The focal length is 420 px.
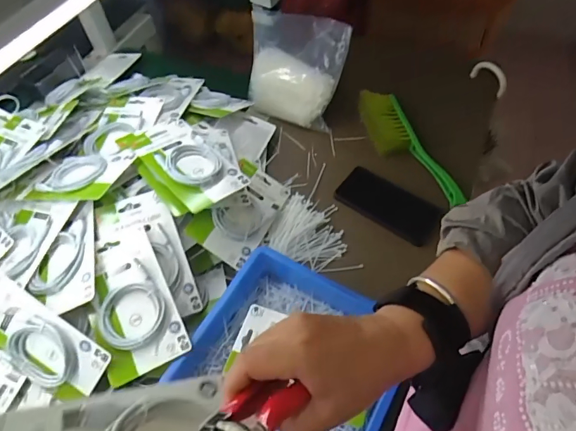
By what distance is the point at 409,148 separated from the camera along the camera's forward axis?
75.9 cm

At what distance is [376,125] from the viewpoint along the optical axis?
31.53 inches

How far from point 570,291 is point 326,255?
0.445 metres

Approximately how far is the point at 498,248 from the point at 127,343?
41.8cm

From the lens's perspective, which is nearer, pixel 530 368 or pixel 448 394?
pixel 530 368

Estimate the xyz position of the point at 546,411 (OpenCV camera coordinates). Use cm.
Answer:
(12.8, 9.6, 21.4)

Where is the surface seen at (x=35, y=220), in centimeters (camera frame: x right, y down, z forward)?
(-34.5, 0.6, 57.9)

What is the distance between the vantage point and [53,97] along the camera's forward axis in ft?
2.805

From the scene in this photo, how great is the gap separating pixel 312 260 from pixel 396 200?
183 mm

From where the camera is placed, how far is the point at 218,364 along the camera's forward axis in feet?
1.840

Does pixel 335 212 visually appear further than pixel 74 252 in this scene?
Yes

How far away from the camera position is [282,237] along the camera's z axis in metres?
0.663

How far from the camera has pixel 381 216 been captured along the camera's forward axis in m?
0.700

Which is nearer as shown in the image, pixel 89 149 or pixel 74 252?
pixel 74 252

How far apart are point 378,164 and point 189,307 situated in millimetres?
404

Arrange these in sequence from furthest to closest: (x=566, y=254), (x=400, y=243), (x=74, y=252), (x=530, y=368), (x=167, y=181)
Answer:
(x=400, y=243) > (x=167, y=181) > (x=74, y=252) > (x=566, y=254) > (x=530, y=368)

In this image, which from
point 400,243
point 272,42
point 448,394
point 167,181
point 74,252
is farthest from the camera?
point 272,42

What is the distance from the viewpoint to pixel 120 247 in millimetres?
559

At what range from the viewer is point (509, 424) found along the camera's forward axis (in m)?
0.230

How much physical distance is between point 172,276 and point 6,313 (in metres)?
0.189

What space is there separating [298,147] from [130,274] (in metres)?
0.394

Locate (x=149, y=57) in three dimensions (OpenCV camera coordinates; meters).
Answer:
(-0.335, -0.383, 1.009)

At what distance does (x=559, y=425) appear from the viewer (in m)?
0.207
